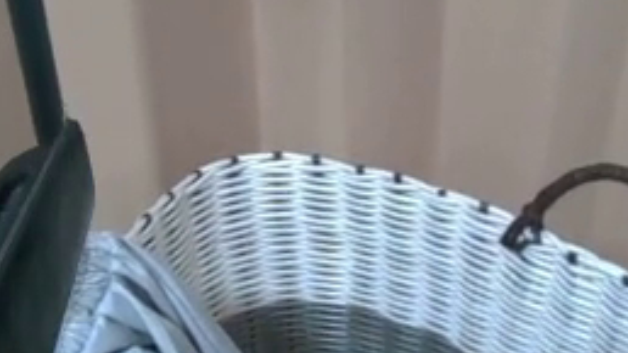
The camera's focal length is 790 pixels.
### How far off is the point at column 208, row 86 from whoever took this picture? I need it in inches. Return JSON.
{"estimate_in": 28.8}

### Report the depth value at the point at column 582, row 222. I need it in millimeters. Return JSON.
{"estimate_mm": 818}

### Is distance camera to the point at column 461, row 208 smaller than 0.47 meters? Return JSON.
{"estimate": false}

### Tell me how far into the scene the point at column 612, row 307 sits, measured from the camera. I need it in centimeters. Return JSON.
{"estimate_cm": 54.0}

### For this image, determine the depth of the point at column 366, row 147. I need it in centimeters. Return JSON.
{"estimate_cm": 75.6}

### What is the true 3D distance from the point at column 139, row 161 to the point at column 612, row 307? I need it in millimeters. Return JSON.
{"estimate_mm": 458}

